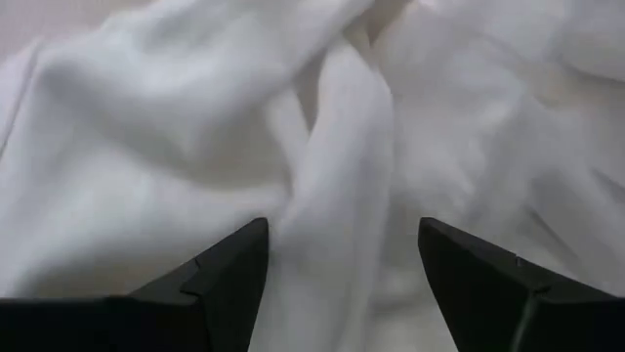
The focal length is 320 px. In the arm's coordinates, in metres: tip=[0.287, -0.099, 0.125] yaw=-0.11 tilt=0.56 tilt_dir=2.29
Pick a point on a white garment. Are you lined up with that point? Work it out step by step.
White garment: pixel (344, 117)
Going straight down, the gripper lands at: (346, 231)
Error right in the picture ≈ 0.000 m
Error up in the picture ≈ 0.038 m
Picture right, in the arm's axes = (cos(yaw), sin(yaw)) = (cos(-0.11), sin(-0.11)) = (0.994, -0.110)
Picture up, in the arm's axes = (-sin(yaw), cos(yaw)) = (0.110, 0.994)
Move = error right × picture right + error up × picture up = 0.000 × (0.994, -0.110) + 0.038 × (0.110, 0.994) = (0.004, 0.038) m
Goal = tip + move = (0.287, -0.099) + (0.004, 0.038) = (0.291, -0.061) m
Length of the move = √(0.004² + 0.038²) = 0.038 m
Lined up (within 0.02 m)? 0.038 ≥ 0.02, so no
